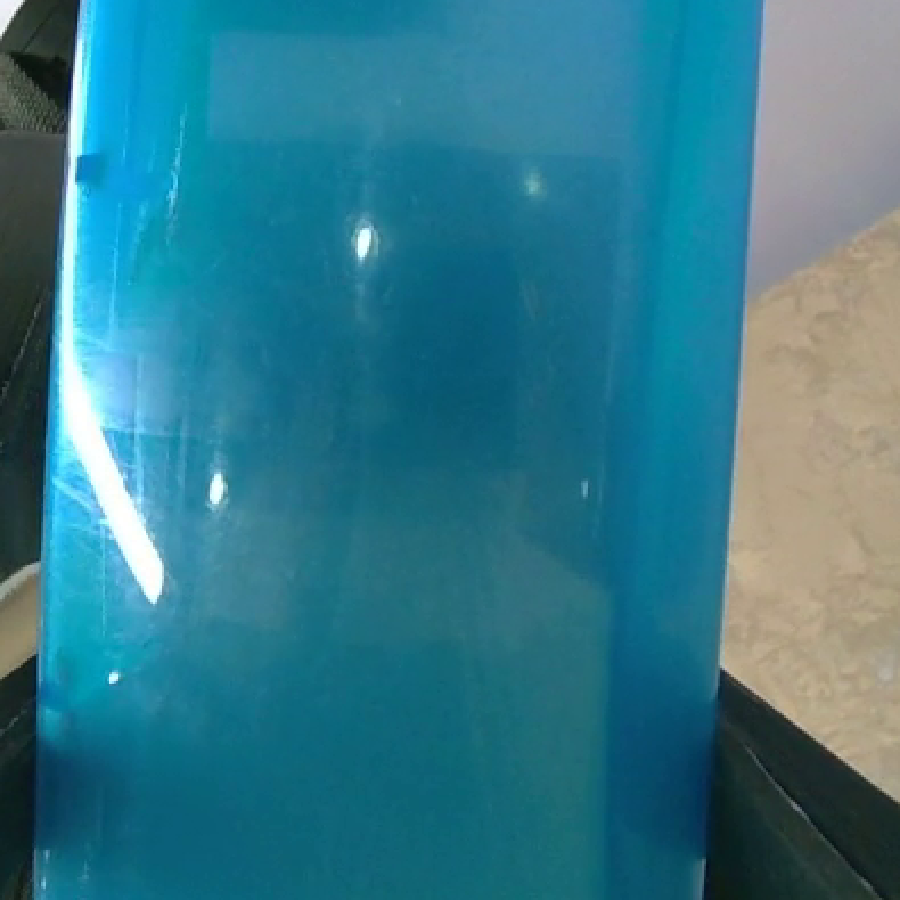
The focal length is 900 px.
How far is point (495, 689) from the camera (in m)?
0.08
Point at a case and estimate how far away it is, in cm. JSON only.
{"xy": [399, 399], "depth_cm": 7.5}
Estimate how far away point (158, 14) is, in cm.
7.5
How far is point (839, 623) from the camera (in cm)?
45.3
